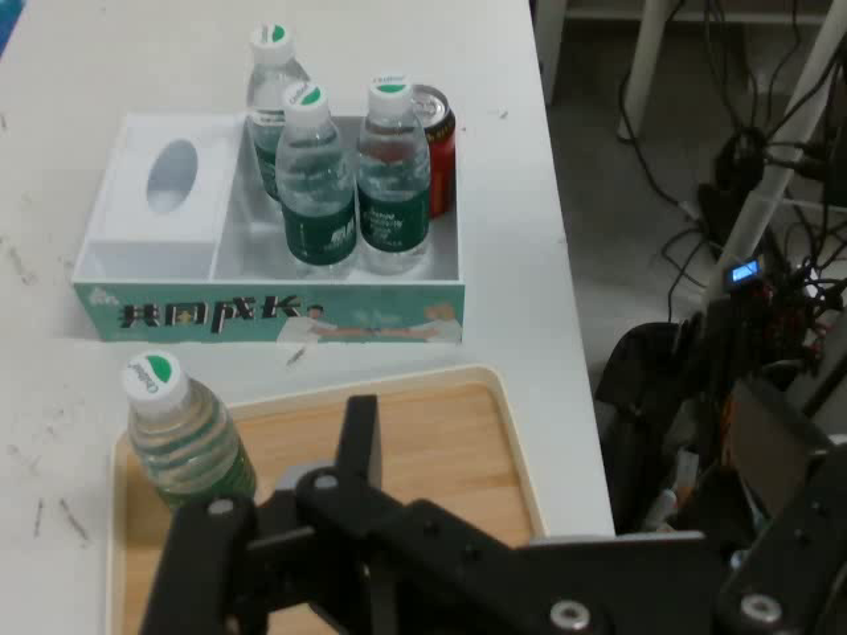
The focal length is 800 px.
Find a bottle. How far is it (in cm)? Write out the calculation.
Location: (183, 435)
Edge pixels: (135, 452), (228, 411)
Apparent span = √((228 - 135)² + (452 - 411)²) = 102 px
Physical span ≈ 5.7 cm
Depth = focal length × physical span / apparent span = 800 × 5.7 / 102 = 44.7 cm
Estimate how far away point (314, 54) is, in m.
0.903
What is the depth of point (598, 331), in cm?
139.3
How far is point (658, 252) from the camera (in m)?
1.485
